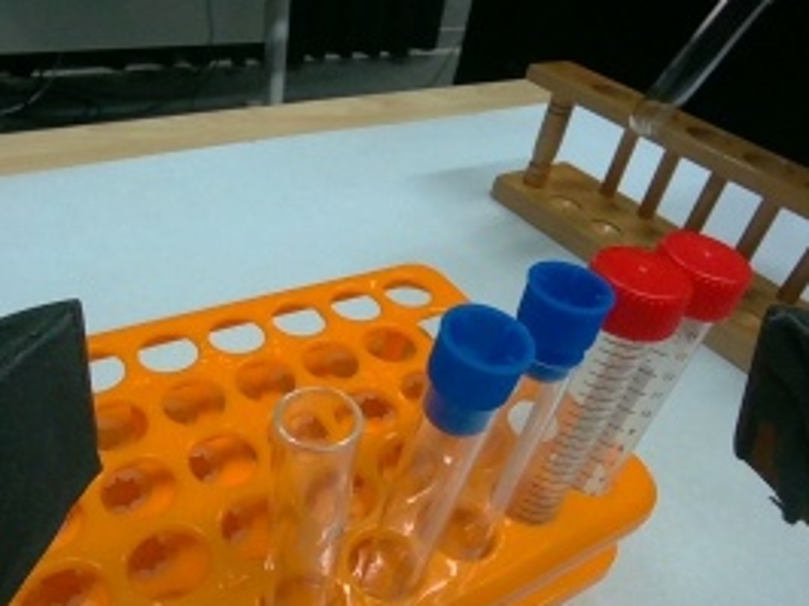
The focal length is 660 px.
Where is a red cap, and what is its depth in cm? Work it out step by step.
Pixel: (716, 266)
Edges: (693, 234), (729, 314)
Span in the image = √((729 − 693)² + (314 − 234)²) = 88 px
Real span ≈ 2.0 cm
Distance = focal length × real span ÷ span in the image = 660 × 2.0 ÷ 88 = 15.0 cm
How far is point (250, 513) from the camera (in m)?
0.167
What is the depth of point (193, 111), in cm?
196.4
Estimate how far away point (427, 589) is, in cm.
15.3
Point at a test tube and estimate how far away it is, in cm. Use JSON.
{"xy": [479, 357], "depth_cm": 11.2}
